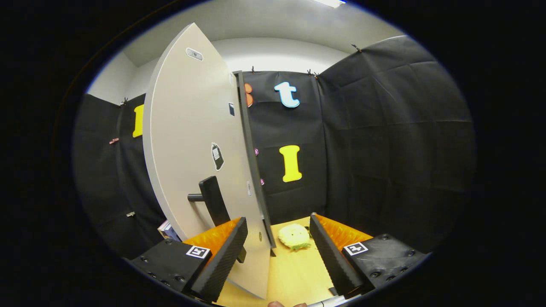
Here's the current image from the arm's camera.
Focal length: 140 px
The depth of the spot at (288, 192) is 41.3 in.
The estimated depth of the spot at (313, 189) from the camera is 43.5 in.
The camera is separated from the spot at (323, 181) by 44.2 in.
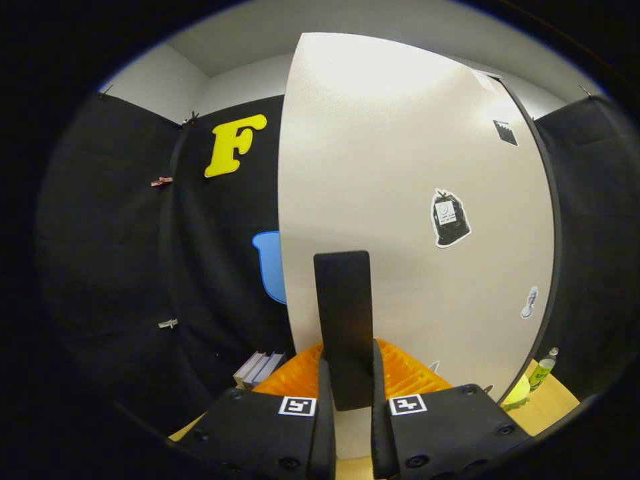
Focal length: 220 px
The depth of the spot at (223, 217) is 31.5 in.
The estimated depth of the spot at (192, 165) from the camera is 32.4 in.
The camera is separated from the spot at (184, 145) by 32.6 in.
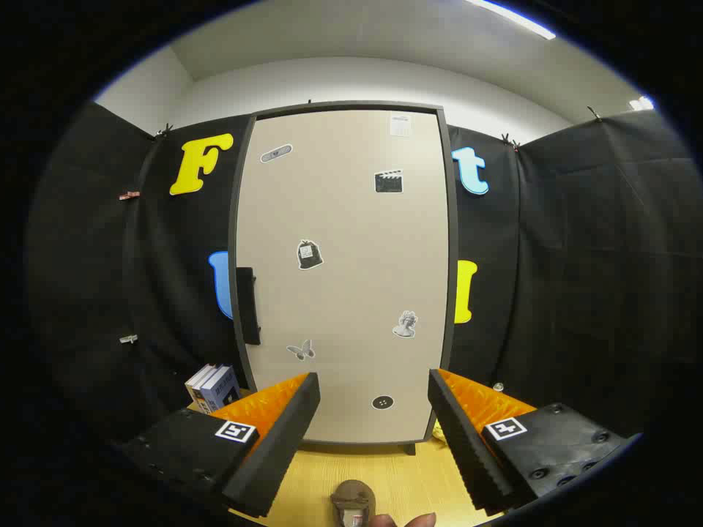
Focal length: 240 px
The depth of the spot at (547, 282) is 27.2 in.
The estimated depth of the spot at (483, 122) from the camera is 34.3 in.
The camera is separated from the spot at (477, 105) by 34.3 in.
